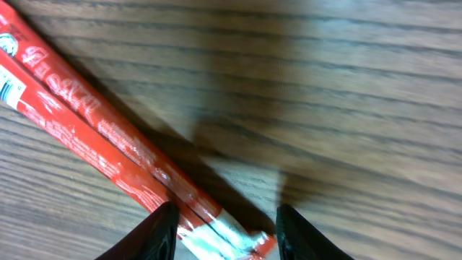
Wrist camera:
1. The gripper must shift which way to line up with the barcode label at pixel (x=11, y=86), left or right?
left
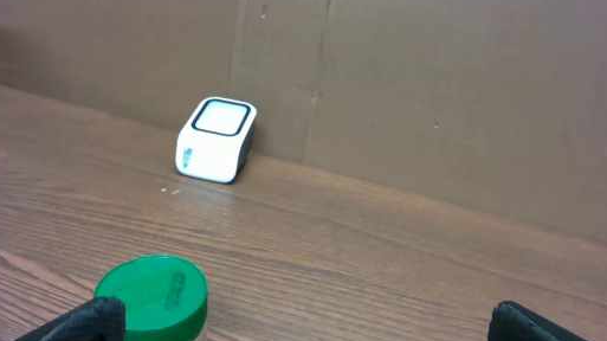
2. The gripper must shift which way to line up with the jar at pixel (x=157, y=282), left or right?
left
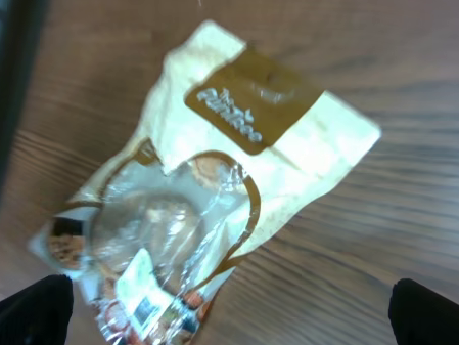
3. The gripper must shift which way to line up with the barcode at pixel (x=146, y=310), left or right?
left
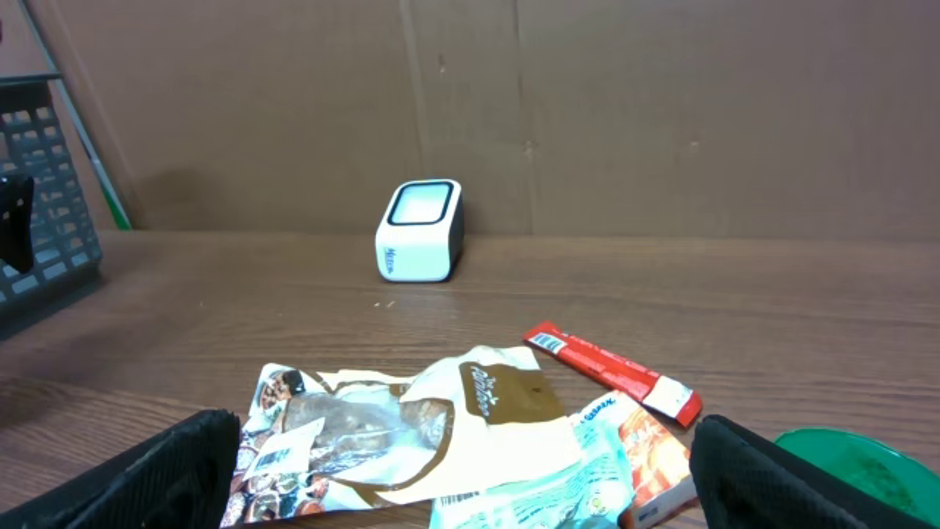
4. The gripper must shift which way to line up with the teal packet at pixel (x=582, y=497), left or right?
right
